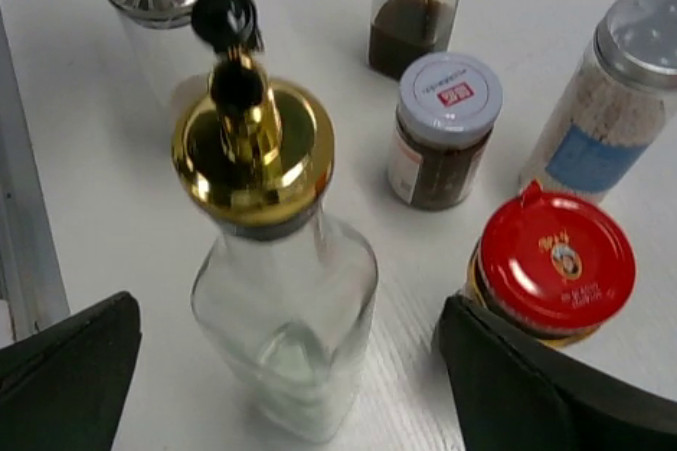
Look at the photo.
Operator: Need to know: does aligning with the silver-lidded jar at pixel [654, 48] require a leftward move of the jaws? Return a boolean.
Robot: False
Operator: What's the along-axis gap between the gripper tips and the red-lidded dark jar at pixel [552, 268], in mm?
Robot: 59 mm.
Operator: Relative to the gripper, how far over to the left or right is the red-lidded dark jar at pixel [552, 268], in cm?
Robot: Right: 10.5 cm.
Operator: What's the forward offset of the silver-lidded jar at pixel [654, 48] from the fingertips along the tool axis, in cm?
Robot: 16.5 cm.
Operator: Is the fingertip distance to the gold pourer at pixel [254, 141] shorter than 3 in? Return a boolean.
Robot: True
